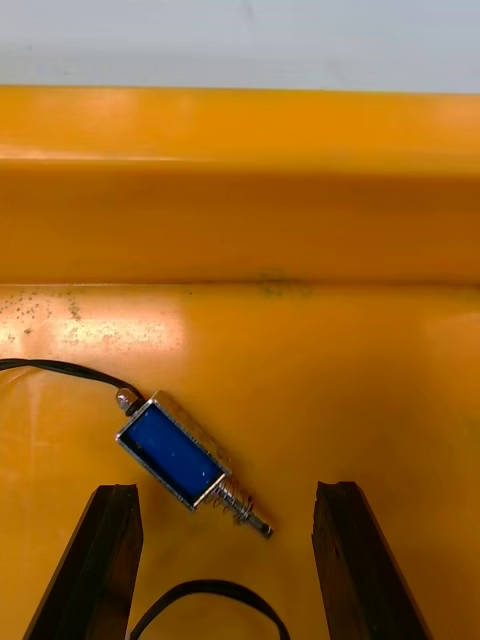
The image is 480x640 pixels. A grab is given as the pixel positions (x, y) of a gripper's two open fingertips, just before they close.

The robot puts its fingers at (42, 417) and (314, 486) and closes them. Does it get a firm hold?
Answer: Yes

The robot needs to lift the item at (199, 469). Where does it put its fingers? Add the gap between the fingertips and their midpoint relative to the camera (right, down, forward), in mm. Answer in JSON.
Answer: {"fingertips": [[132, 507], [228, 404]], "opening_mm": 41, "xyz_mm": [-15, 43, 117]}

